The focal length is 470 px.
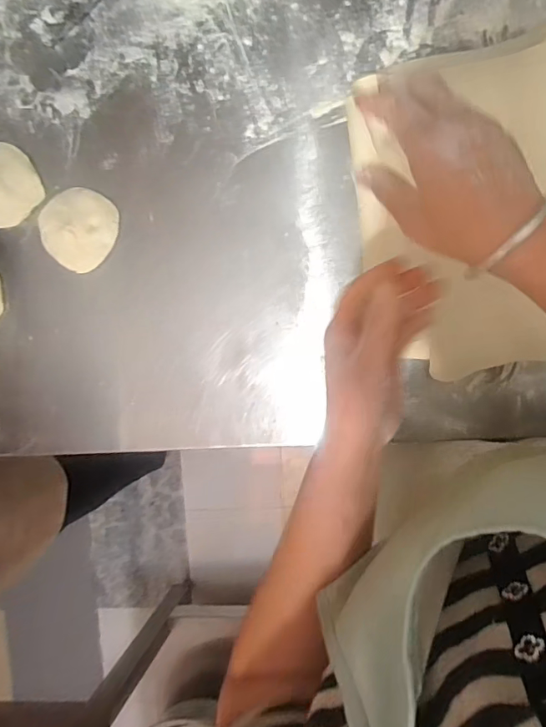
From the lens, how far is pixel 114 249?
559mm

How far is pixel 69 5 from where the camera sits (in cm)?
51.8

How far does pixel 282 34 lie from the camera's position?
49.4cm

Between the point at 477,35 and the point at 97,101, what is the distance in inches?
16.53

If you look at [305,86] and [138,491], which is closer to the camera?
[305,86]

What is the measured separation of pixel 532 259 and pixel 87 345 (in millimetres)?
506

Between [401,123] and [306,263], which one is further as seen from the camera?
[306,263]

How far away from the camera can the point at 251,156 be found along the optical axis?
51.7 centimetres

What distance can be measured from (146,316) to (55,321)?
4.55 inches

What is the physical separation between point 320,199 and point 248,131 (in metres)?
0.11

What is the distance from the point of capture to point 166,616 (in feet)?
4.33

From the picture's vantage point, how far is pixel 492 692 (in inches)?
7.43

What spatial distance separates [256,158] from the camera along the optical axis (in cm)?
51.7

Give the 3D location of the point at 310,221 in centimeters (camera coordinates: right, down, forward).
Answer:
(4.7, -16.1, 51.6)

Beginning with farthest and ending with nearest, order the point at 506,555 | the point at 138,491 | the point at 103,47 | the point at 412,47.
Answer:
1. the point at 138,491
2. the point at 103,47
3. the point at 412,47
4. the point at 506,555

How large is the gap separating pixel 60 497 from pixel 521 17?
95.0cm

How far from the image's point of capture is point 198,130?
52.5 cm

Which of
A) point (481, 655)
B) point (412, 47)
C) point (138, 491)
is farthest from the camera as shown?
point (138, 491)

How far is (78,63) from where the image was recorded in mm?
545

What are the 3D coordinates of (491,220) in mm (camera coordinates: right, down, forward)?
(119, -78, 236)

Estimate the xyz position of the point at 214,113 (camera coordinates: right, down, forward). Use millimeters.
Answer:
(-58, -278, 518)

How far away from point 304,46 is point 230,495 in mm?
1201

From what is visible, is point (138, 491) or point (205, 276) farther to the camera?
point (138, 491)
